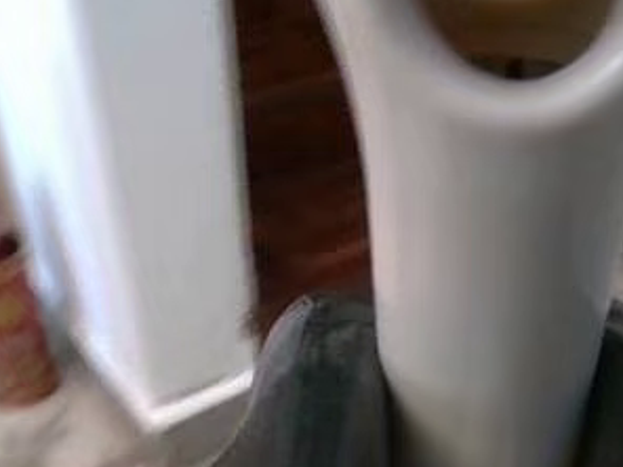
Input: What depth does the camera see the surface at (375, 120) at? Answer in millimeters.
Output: Estimated at 64 millimeters.
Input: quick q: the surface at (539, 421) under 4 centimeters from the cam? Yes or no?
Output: no
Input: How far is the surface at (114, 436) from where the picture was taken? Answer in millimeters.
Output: I'd say 1104 millimeters.
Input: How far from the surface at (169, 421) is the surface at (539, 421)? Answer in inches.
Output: I get 38.0 inches.
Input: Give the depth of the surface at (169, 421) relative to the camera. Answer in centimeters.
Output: The surface at (169, 421) sits about 100.1 centimeters away.
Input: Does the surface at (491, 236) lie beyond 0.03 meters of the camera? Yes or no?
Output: yes
